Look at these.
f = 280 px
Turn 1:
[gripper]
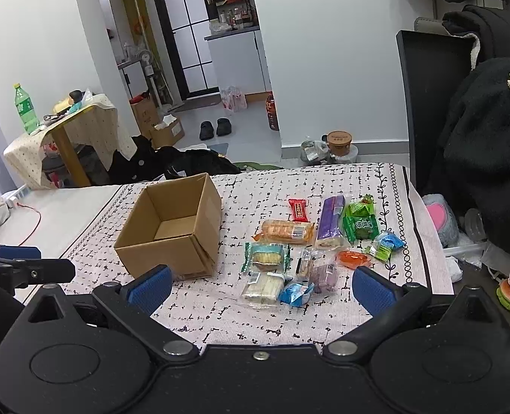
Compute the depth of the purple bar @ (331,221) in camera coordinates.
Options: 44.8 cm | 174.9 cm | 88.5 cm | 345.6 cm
44.8 cm
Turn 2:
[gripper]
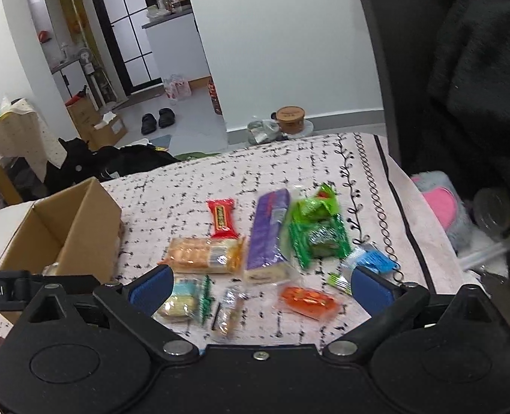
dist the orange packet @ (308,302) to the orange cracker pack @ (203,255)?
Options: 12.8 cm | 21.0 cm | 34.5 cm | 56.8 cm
12.8 cm
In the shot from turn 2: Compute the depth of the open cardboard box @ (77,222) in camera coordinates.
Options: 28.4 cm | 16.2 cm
28.4 cm
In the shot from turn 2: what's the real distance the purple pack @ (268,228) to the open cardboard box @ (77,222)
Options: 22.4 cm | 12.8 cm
22.4 cm
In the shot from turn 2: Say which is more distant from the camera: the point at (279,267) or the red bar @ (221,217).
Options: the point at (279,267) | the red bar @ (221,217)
the red bar @ (221,217)
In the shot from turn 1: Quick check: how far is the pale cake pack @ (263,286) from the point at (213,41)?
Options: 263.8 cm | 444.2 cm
263.8 cm
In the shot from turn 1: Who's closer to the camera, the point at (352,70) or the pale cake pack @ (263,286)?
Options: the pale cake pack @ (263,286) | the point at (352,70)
the pale cake pack @ (263,286)
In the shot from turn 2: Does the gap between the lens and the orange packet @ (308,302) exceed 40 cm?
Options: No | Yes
No
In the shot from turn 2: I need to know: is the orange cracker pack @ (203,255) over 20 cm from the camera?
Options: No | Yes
Yes
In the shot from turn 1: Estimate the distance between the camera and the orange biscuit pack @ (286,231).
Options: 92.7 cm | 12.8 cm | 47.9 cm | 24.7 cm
47.9 cm
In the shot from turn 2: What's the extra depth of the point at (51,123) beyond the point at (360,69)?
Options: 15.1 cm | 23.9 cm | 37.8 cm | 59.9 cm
23.9 cm
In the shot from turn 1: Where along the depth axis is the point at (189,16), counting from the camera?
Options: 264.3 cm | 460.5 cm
264.3 cm
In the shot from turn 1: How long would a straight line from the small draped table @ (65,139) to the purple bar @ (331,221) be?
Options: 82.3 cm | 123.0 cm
123.0 cm
